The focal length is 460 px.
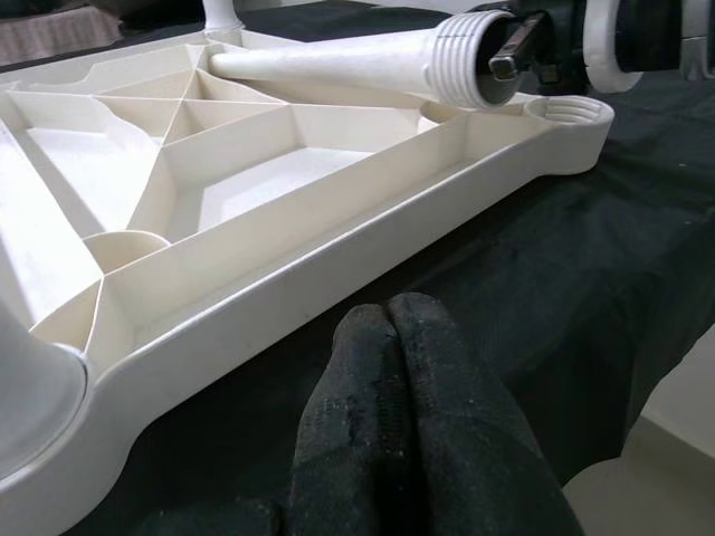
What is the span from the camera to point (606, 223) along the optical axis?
24.8 cm

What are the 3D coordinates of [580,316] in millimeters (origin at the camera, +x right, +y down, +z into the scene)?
(95, 22, 201)

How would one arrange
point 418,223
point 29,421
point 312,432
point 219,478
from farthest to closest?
1. point 418,223
2. point 219,478
3. point 29,421
4. point 312,432

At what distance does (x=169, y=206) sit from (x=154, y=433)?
0.445ft

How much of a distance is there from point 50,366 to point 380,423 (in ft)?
0.349

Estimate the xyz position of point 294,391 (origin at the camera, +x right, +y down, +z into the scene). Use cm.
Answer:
(-2.8, 4.9, 17.7)

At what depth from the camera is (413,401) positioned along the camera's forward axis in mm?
65

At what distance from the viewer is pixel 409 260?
0.230 m

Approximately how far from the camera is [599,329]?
196 mm

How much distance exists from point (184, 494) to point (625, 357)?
18.2 centimetres

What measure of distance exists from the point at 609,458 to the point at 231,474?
178 mm

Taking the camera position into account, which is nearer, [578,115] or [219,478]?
[219,478]

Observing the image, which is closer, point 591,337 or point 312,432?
point 312,432

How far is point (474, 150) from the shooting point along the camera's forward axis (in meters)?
0.286

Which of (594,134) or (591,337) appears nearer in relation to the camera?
(591,337)

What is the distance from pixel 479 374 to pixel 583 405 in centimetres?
15.4

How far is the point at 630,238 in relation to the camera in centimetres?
23.8

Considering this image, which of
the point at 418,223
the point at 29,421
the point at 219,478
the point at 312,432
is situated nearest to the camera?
the point at 312,432

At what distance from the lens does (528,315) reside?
20.3 cm

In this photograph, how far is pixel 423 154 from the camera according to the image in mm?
260

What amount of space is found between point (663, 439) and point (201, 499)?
905 millimetres

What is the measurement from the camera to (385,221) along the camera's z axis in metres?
0.189

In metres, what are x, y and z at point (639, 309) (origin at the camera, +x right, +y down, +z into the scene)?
(0.123, 0.020, 0.204)
